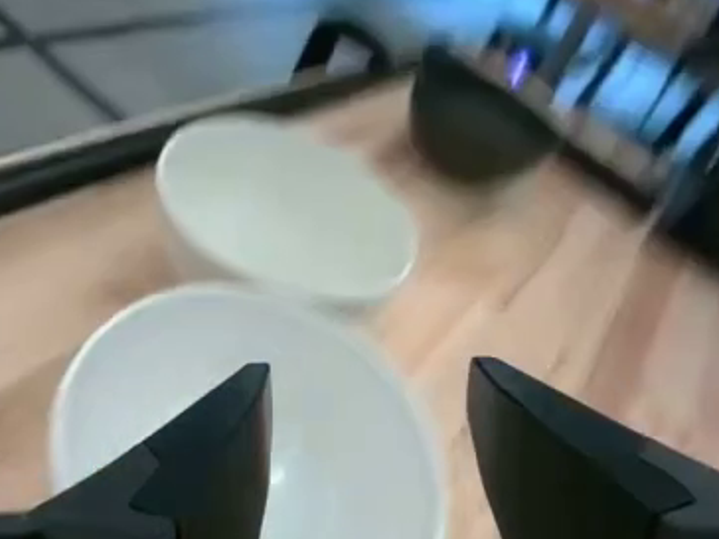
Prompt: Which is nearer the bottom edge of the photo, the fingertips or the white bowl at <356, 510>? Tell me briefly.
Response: The white bowl at <356, 510> is nearer the bottom of the photo than the fingertips.

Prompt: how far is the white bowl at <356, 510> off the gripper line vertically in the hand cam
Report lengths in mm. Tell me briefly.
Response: 130 mm down.

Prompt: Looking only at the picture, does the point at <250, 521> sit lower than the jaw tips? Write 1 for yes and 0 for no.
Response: 1.

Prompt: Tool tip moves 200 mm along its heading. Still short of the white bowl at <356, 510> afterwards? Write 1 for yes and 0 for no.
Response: 0

